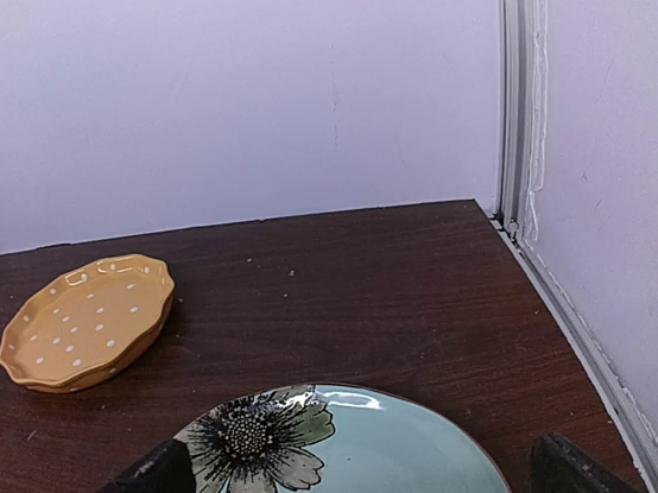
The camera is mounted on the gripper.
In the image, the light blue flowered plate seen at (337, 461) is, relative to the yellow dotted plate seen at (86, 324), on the right.
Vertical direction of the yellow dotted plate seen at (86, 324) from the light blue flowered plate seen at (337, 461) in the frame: up
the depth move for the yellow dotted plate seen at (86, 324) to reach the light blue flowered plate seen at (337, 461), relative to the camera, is closer
